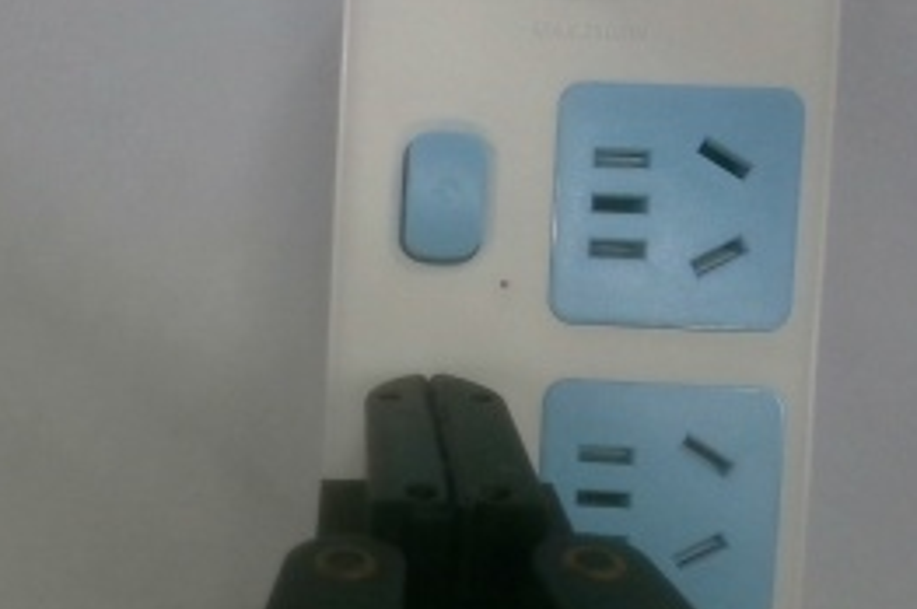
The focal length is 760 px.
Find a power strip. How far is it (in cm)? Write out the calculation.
Position in the image: (589, 103)
Edges: (333, 299), (812, 327)
Span in pixels = sqrt((812 - 333)^2 + (327 - 299)^2) = 480 px
Actual span ≈ 6.8 cm
Distance from the camera = focal length * actual span / span in pixels = 760 * 6.8 / 480 = 10.8 cm
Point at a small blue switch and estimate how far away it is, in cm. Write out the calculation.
Position in the image: (446, 169)
Edges: (446, 134), (446, 260)
Span in pixels = 260 - 134 = 126 px
Actual span ≈ 1.8 cm
Distance from the camera = focal length * actual span / span in pixels = 760 * 1.8 / 126 = 10.9 cm
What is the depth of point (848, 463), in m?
0.14
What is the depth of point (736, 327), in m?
0.11
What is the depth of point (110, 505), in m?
0.14
